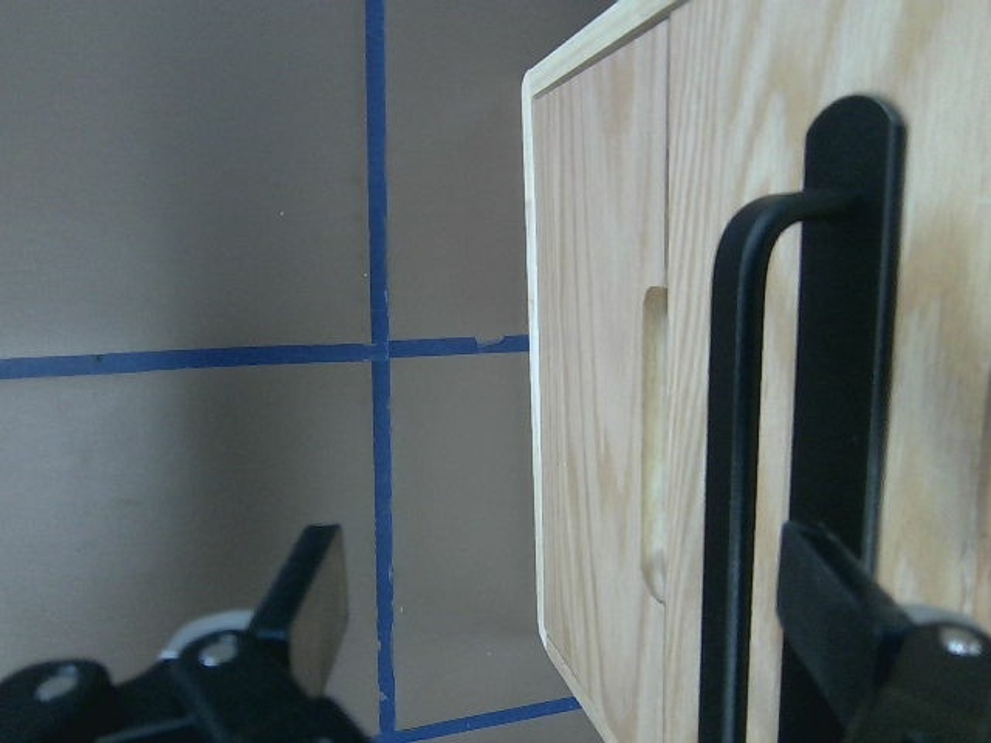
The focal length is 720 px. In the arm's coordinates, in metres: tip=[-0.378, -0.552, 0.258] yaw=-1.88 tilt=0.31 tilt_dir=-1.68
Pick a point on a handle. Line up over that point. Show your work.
Handle: pixel (855, 140)
Spot straight below the gripper: (401, 378)
Offset right in the image ≈ 0.075 m
Offset up in the image ≈ 0.089 m
Image right, in the arm's axes = (cos(yaw), sin(yaw)) = (cos(-1.88), sin(-1.88)) = (-0.304, -0.953)
Image up, in the arm's axes = (-sin(yaw), cos(yaw)) = (0.953, -0.304)
Move = offset right × image right + offset up × image up = 0.075 × (-0.304, -0.953) + 0.089 × (0.953, -0.304) = (0.062, -0.099) m
Target = tip + move = (-0.378, -0.552) + (0.062, -0.099) = (-0.316, -0.651) m
Distance to move = √(0.062² + (-0.099)²) = 0.117 m
Lined up to begin with (within 0.02 m)? 0.117 ≥ 0.02, so no
